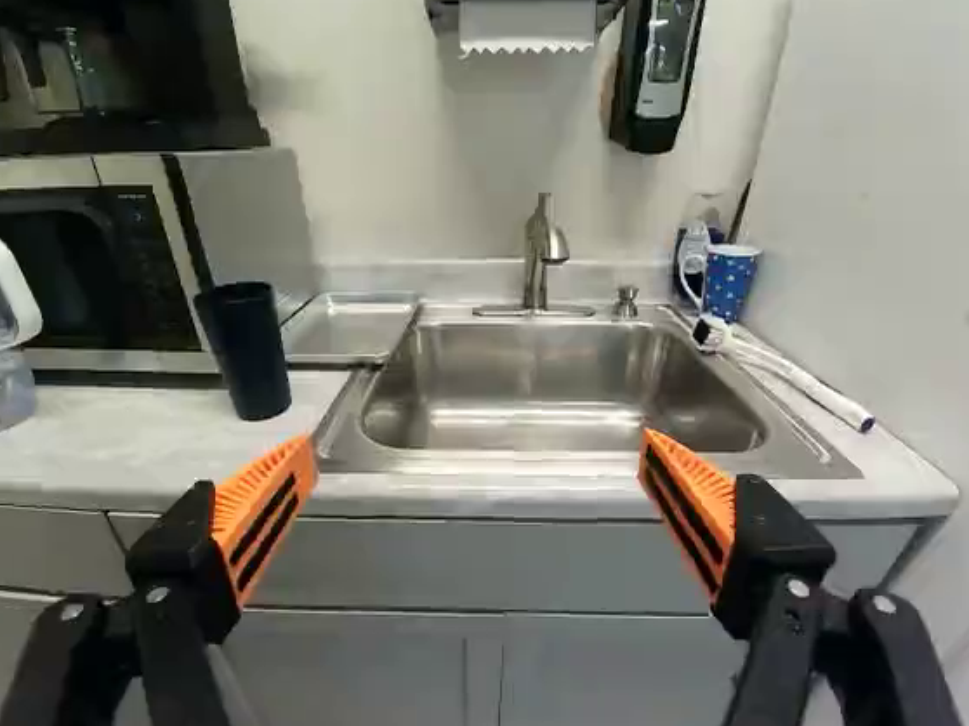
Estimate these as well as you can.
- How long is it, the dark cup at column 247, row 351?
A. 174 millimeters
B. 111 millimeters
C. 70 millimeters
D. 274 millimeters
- A.
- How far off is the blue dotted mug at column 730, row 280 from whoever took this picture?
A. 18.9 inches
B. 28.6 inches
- B.
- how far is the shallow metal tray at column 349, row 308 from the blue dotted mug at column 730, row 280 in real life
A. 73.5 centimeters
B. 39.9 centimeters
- A.
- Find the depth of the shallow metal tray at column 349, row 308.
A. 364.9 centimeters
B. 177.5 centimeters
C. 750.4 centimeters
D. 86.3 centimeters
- D.
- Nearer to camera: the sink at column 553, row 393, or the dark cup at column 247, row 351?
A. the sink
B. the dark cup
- B.
